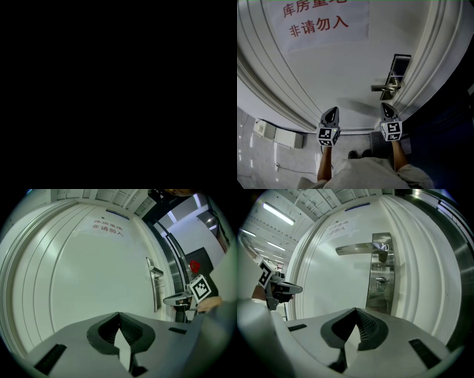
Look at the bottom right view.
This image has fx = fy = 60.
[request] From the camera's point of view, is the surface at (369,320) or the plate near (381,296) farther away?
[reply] The plate near (381,296).
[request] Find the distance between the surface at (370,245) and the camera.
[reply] About 10.6 cm.
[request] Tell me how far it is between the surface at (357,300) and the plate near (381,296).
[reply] About 7.5 cm.
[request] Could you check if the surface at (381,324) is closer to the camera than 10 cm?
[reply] Yes.
